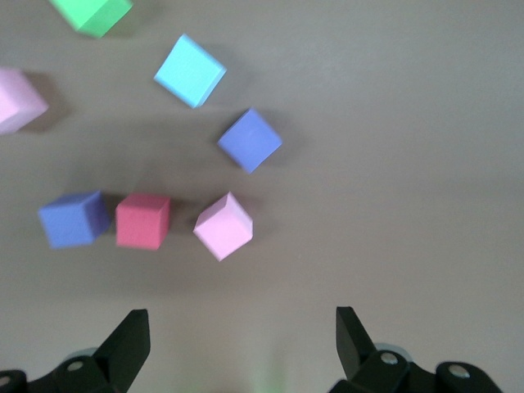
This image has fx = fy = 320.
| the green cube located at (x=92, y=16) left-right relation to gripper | left |
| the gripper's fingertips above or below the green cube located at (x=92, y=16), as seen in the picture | below |
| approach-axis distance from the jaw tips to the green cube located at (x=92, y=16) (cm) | 23.0 |
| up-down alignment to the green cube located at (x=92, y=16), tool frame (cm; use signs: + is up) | 24.4 |
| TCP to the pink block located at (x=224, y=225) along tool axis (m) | 0.288 |
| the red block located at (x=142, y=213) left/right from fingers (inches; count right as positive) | -6.1 |
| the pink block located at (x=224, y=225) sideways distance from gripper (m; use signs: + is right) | -0.042 |
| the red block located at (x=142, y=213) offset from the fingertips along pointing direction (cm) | 28.2 |
